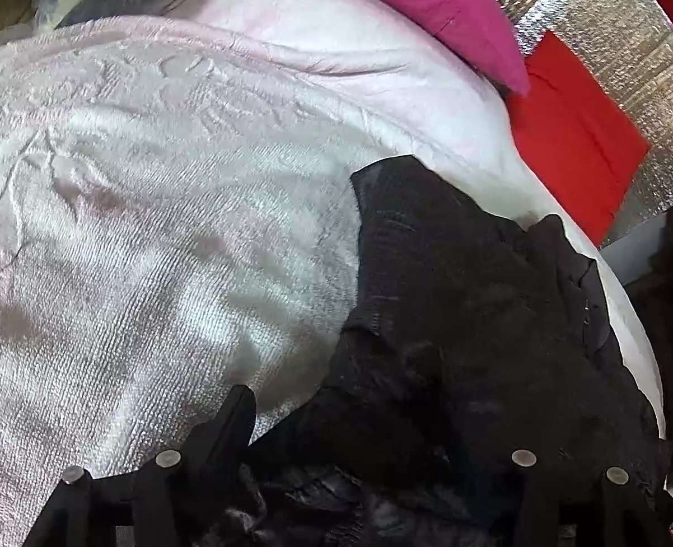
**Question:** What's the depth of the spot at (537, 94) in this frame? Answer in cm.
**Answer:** about 54.1 centimeters

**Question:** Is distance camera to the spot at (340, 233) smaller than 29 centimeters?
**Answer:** yes

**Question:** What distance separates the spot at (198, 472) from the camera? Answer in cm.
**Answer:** about 6.7 centimeters

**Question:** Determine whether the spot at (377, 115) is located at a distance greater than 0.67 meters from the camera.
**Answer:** no

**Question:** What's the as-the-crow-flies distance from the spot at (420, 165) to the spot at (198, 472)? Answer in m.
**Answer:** about 0.183 meters

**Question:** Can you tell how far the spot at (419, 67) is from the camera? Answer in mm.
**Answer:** about 336 millimeters

